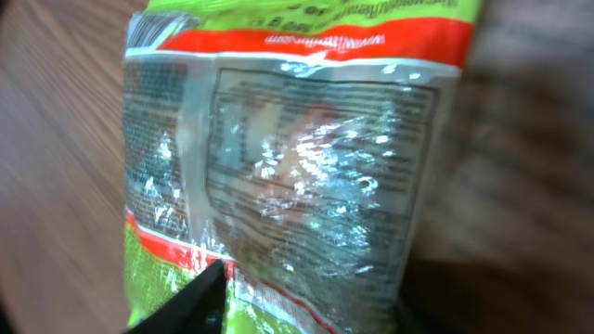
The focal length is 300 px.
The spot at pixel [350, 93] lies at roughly 0.069 m from the camera.
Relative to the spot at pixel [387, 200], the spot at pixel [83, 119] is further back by 0.130 m.
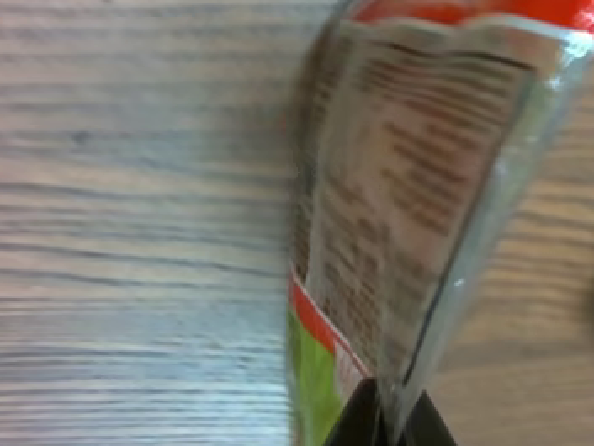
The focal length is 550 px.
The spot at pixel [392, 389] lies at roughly 0.086 m from the camera.
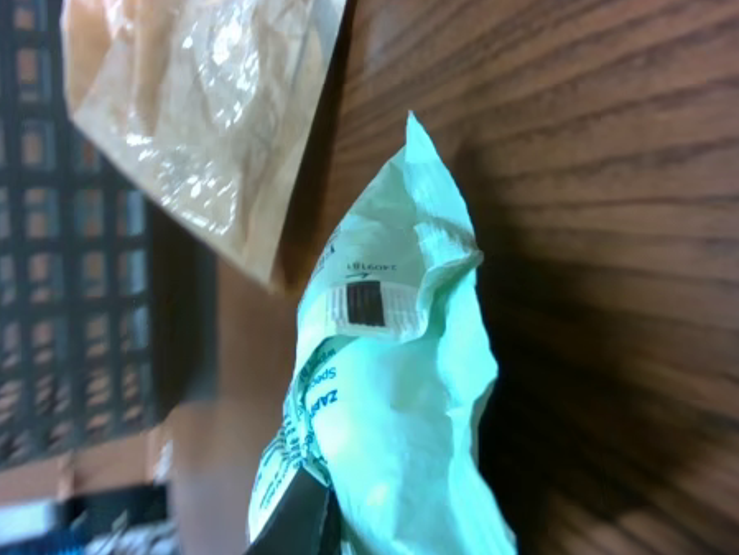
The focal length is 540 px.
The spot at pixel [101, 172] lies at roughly 0.318 m from the camera.
